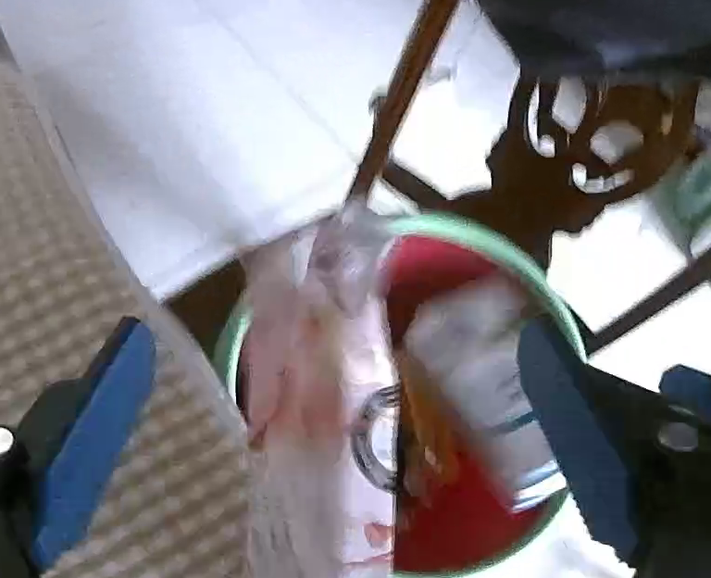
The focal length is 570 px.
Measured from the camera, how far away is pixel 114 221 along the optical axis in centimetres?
103.1

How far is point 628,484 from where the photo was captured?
0.074 metres

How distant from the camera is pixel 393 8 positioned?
153.4 cm

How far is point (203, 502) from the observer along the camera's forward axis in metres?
0.208

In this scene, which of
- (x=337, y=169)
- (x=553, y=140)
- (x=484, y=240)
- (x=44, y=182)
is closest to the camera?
(x=44, y=182)

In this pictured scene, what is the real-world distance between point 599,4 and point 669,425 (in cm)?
37.2

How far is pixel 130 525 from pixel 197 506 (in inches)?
1.11

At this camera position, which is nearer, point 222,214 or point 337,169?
point 222,214

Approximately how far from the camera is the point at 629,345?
1.235 metres

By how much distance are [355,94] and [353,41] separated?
19.8cm

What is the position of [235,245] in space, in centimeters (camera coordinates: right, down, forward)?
(-23.0, -8.0, 108.1)

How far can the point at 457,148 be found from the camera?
1.331 meters

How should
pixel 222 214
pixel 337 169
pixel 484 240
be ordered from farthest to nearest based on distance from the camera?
pixel 337 169, pixel 222 214, pixel 484 240

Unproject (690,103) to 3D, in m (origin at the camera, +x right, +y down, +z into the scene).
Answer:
(0.285, -0.142, 0.403)

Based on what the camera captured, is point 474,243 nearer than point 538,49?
Yes

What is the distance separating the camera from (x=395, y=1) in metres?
1.552

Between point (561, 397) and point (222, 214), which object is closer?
point (561, 397)

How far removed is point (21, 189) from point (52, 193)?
0.63 inches

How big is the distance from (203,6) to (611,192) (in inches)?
49.27

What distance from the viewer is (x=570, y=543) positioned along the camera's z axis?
39.26 inches

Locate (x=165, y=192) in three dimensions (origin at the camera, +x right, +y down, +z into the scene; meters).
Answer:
(-0.382, -0.186, 1.088)

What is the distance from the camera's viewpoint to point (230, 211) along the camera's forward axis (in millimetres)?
1111

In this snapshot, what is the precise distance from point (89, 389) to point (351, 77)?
1.386 metres
